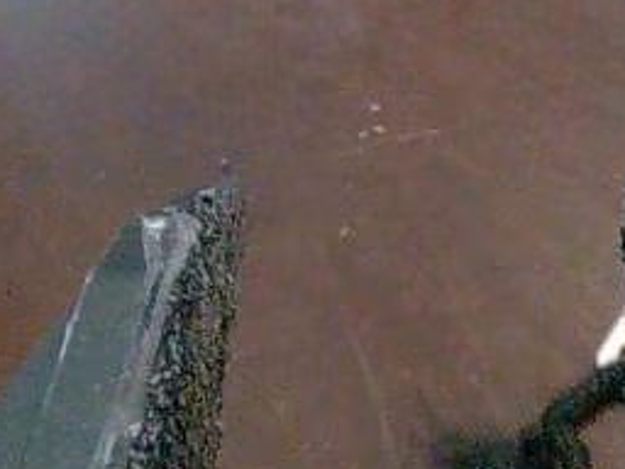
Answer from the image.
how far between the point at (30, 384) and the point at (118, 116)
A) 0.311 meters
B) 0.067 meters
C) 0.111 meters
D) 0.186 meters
D

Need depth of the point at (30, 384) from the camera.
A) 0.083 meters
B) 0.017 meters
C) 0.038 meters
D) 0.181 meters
A

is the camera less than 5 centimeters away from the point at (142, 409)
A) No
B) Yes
A

